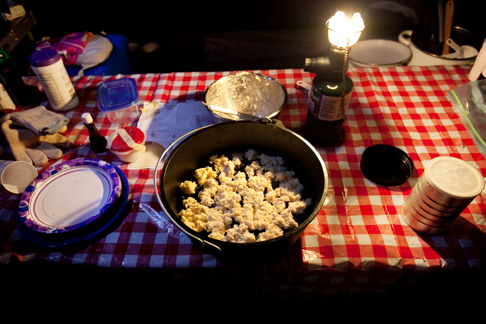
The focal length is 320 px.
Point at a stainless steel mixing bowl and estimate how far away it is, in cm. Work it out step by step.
Pixel: (246, 96)
Opposite edges: (204, 96), (287, 95)
Size in pixels = sqrt((287 - 204)**2 + (96 - 95)**2) = 83 px
Actual size ~ 22.2 cm
Distance = focal length * actual size / size in pixels = 320 * 22.2 / 83 = 85.6 cm
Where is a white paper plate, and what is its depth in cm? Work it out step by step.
Pixel: (69, 195)
Opposite edges: (20, 217), (116, 174)
Size in pixels = sqrt((116 - 20)**2 + (217 - 174)**2) = 105 px
Actual size ~ 21.3 cm
Distance = focal length * actual size / size in pixels = 320 * 21.3 / 105 = 64.9 cm
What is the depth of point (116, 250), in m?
0.608
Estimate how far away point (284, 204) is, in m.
0.644
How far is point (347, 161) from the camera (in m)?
0.750
